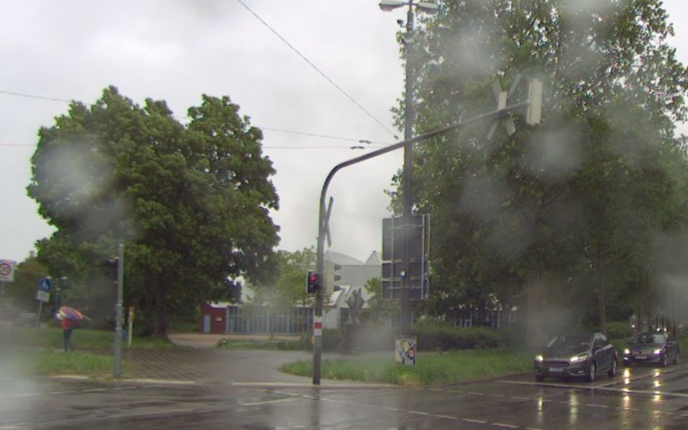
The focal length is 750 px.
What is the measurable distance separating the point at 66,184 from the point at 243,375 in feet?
68.4

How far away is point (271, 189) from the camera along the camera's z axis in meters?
42.9

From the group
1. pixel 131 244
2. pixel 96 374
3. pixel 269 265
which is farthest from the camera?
pixel 269 265

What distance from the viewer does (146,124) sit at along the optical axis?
38.3 metres

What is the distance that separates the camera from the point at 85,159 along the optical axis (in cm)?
3783

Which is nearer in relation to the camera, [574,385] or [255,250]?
[574,385]

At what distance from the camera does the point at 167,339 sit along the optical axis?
37801 millimetres

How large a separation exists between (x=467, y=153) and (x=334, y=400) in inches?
404

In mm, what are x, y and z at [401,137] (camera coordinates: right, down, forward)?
(1284, -1632, 16778)

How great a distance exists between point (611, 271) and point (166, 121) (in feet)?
90.9

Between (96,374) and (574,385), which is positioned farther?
(574,385)

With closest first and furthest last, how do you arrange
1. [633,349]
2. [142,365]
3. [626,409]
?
[626,409] → [142,365] → [633,349]

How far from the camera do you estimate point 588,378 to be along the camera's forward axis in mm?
20522

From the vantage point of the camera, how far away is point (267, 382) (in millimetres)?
17981

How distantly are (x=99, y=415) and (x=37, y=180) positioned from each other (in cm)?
3224

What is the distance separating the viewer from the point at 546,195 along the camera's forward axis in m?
33.4

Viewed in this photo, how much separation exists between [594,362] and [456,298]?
32786mm

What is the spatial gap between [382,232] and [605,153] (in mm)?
8491

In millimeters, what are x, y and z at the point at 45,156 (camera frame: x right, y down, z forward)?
(-14216, -2568, 38702)

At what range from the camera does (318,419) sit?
61.8 ft

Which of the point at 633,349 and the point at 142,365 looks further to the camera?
the point at 633,349

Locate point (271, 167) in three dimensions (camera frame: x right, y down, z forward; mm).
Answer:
(-3900, -2454, 42785)

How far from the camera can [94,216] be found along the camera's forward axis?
40.1 m
